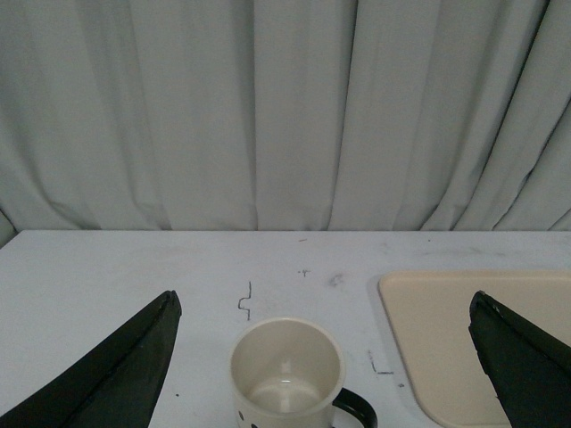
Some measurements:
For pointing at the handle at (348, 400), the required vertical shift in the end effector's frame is down.
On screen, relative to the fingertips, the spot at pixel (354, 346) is lower.
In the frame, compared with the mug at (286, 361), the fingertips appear higher.
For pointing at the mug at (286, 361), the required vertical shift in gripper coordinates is down.
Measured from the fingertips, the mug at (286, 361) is 10.8 inches away.
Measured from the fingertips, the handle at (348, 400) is 8.2 inches away.
